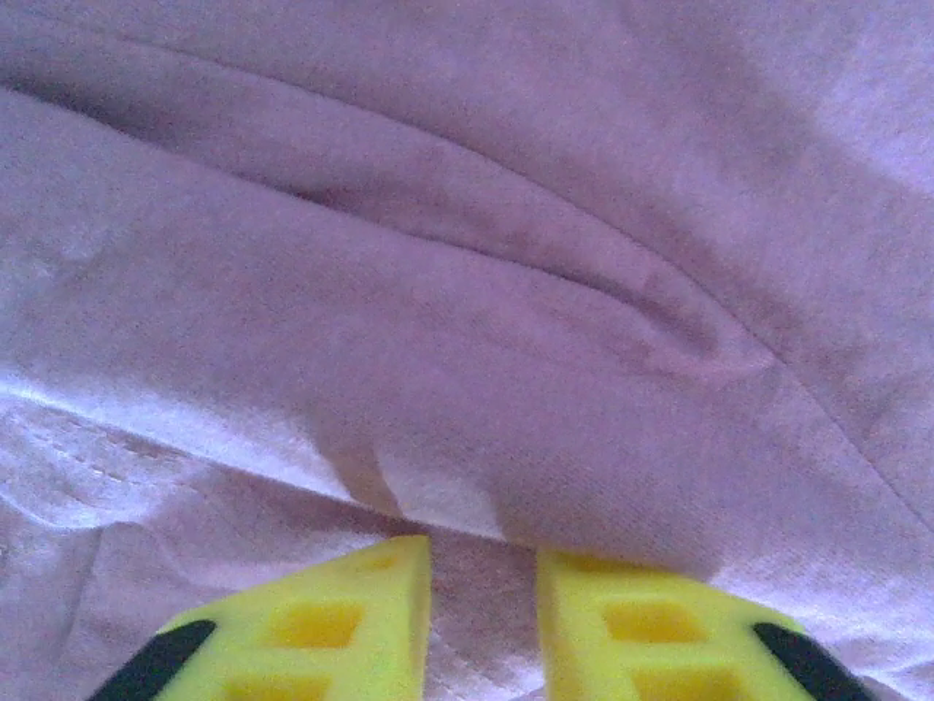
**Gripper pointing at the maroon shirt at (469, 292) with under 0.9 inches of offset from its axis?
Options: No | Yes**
No

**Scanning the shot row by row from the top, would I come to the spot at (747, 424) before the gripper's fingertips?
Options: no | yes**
yes

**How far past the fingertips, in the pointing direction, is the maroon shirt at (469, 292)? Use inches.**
0.3 inches.

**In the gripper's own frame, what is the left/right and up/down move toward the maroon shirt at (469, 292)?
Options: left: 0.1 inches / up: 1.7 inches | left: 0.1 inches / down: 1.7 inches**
left: 0.1 inches / up: 1.7 inches

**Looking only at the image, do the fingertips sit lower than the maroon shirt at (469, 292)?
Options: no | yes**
yes

